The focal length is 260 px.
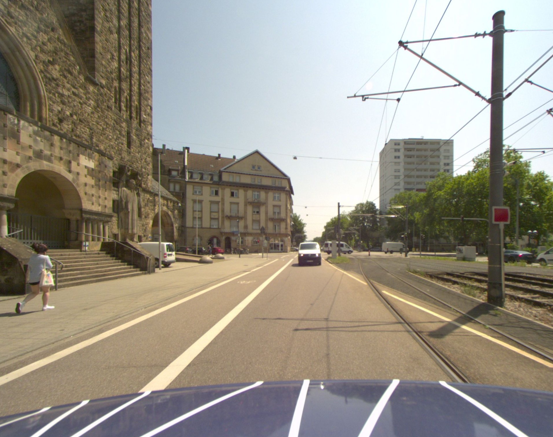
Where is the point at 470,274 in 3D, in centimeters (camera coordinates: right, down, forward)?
(1072, 307, 1321)

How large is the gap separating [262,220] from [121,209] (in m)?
42.0

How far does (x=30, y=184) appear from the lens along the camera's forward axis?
52.0 ft

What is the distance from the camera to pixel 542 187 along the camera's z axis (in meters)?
46.0

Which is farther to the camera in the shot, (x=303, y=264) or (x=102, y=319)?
(x=303, y=264)

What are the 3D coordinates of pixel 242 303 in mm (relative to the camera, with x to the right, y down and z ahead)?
(-979, 2547, 7786)

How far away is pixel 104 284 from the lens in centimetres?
1238

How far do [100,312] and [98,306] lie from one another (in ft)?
2.54

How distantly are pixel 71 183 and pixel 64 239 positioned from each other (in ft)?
12.3

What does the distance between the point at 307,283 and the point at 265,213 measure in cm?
5328

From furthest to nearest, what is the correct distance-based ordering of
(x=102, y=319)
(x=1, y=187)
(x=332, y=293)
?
(x=1, y=187), (x=332, y=293), (x=102, y=319)

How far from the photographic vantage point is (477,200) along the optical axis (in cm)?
4325

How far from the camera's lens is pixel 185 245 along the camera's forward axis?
58273mm

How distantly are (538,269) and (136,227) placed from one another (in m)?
30.2

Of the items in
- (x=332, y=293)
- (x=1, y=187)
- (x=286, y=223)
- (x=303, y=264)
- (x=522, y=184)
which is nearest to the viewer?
(x=332, y=293)

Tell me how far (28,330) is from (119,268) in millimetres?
9487

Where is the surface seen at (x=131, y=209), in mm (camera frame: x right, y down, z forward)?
(-11960, -614, 24018)

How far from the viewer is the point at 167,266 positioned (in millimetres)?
20948

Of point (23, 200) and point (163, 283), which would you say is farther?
point (23, 200)

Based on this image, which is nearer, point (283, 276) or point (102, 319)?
point (102, 319)

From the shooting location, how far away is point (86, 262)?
13.7 meters

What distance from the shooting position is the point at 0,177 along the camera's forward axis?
37.8 feet

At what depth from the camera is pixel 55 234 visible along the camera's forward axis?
1625 cm
